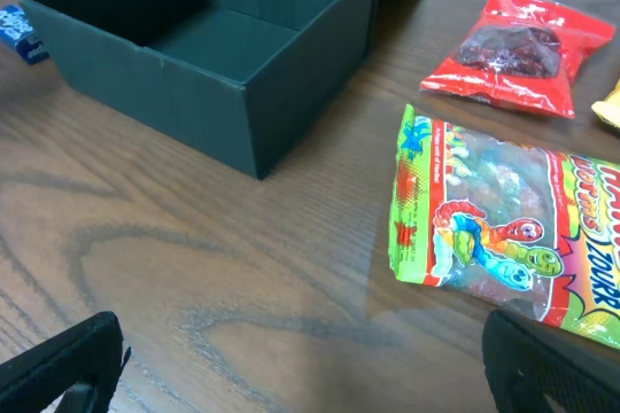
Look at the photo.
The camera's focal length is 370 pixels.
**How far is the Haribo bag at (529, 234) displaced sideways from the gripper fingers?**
0.132 meters to the right.

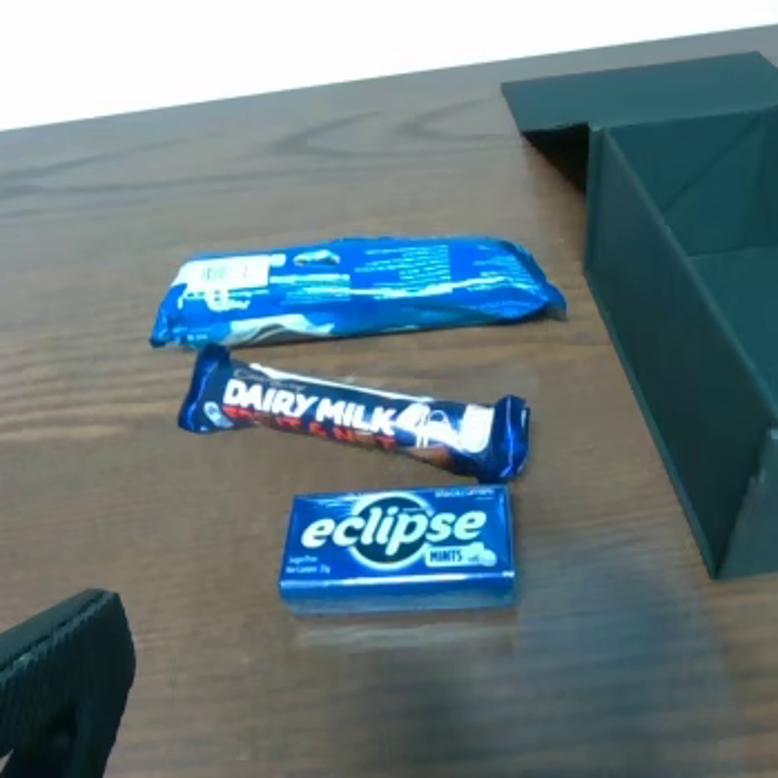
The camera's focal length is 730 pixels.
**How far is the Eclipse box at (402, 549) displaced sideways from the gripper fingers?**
0.017 meters to the left.

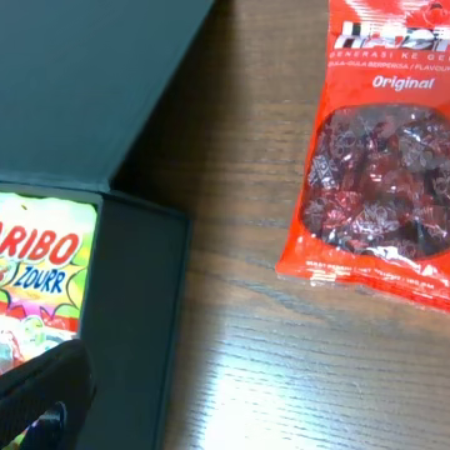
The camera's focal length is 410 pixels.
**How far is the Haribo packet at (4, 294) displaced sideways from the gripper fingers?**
0.176 meters to the left.

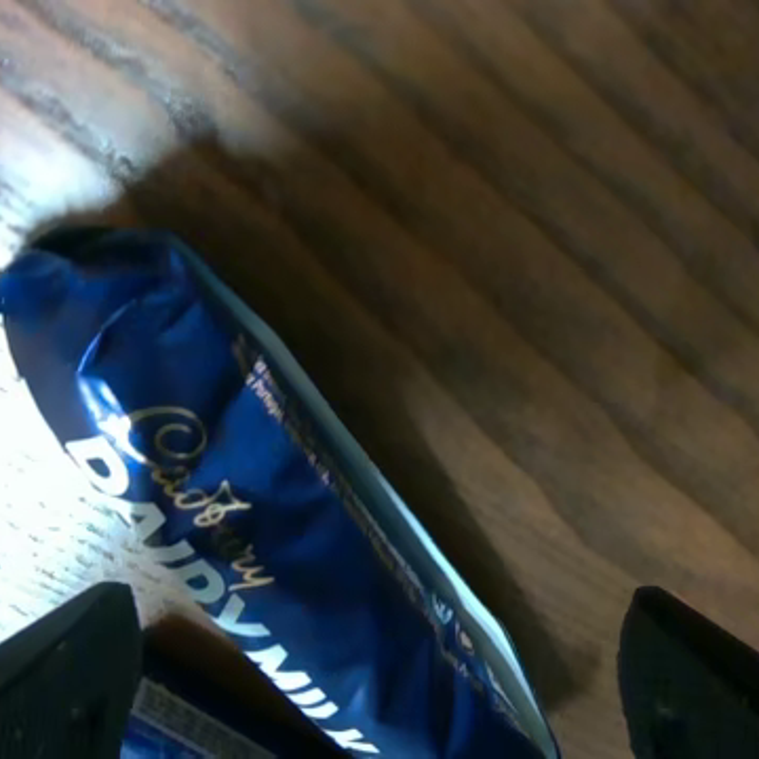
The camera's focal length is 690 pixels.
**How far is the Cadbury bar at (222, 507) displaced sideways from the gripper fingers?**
0.020 meters to the left.

